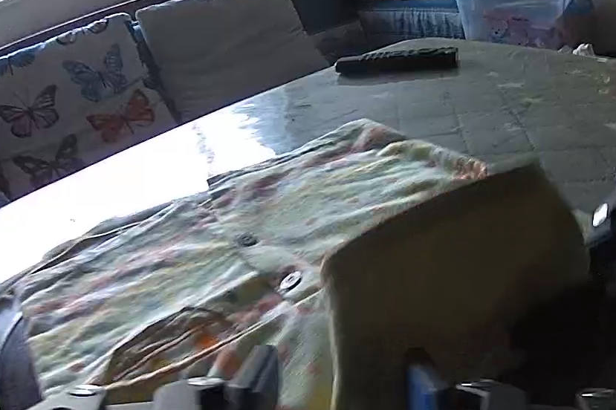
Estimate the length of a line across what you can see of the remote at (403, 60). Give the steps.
Physical size: about 16.3 cm
Edges: (335, 66), (457, 57)
Size in pixels = sqrt((457 - 335)^2 + (66 - 57)^2) = 122 px
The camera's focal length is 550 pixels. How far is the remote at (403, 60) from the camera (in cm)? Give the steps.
Distance = focal length * physical size / size in pixels = 550 * 16.3 / 122 = 73.5 cm
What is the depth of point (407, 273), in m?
0.164
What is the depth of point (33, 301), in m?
0.345
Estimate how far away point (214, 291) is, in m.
0.324
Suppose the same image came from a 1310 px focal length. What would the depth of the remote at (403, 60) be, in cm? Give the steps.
Distance = focal length * physical size / size in pixels = 1310 * 16.3 / 122 = 175.0 cm
